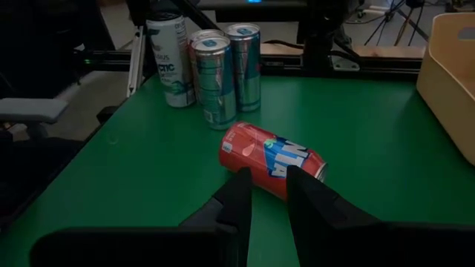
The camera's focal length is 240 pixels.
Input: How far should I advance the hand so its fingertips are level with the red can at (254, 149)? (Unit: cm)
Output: 15.1 centimetres
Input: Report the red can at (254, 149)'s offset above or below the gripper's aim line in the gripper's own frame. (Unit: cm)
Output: down 5.5 centimetres
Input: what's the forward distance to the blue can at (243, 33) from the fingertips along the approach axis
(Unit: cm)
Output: 28.7 centimetres
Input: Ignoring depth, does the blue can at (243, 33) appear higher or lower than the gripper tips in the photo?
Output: higher
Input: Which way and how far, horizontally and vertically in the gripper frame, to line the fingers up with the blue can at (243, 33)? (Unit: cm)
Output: left 0.7 centimetres; up 7.2 centimetres
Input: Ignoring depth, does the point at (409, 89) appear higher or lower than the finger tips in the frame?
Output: higher
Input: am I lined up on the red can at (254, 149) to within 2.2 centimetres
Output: no
